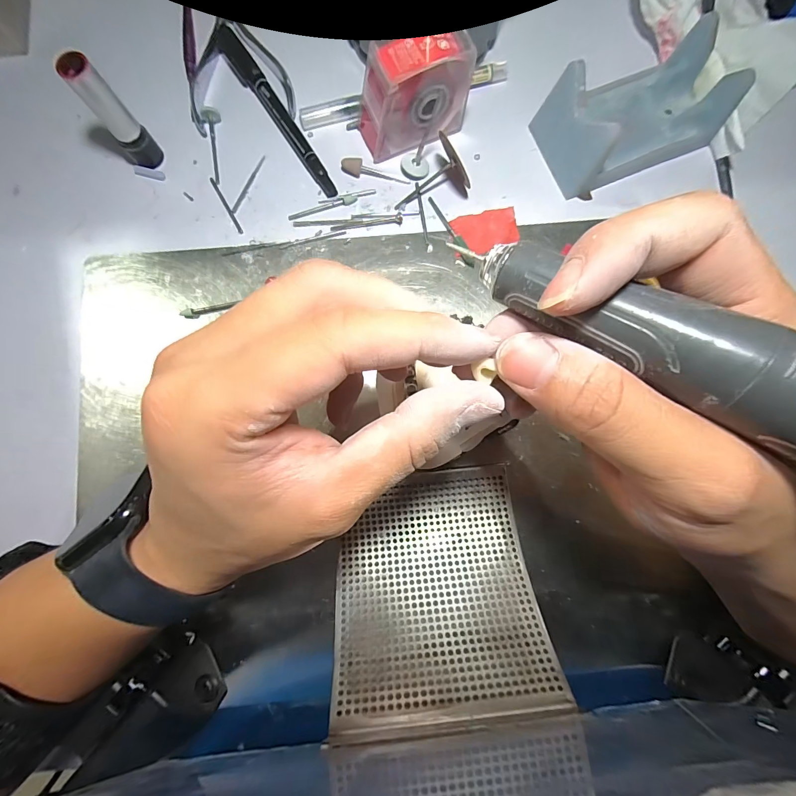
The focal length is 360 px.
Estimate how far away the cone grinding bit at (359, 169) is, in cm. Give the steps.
Opposite edges: (343, 172), (409, 181)
Real size across the line of sight ≈ 4.4 cm
Size in the image = sqrt((409 - 343)^2 + (181 - 172)^2) = 67 px
Distance = focal length * real size / size in the image = 360 * 4.4 / 67 = 23.6 cm
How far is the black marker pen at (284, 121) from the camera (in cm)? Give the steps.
Opposite edges: (217, 28), (334, 197)
Real size across the line of sight ≈ 13.6 cm
Size in the image = sqrt((334 - 217)^2 + (197 - 28)^2) = 206 px
Distance = focal length * real size / size in the image = 360 * 13.6 / 206 = 23.8 cm
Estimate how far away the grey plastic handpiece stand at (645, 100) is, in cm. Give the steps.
Opposite edges: (543, 159), (752, 69)
Real size across the line of sight ≈ 14.2 cm
Size in the image = sqrt((752 - 543)^2 + (159 - 69)^2) = 228 px
Distance = focal length * real size / size in the image = 360 * 14.2 / 228 = 22.4 cm
